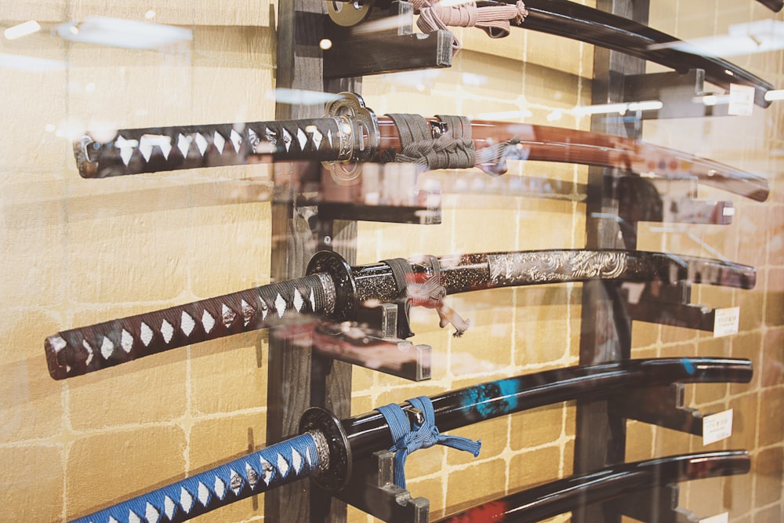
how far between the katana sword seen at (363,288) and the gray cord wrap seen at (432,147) 6.0 in
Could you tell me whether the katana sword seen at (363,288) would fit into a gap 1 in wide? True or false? false
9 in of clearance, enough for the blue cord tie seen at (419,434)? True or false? true
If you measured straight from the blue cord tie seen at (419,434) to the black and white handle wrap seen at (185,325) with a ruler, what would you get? 11.0 in
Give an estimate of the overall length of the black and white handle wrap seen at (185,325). 9.5 in
